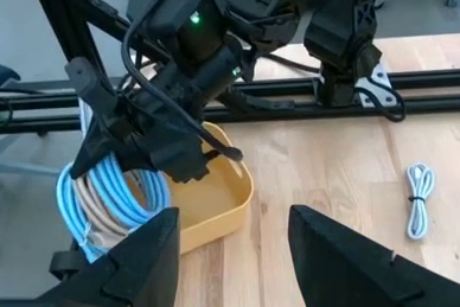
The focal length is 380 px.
fingertips to the yellow bin at [218, 194]	42.2 centimetres.
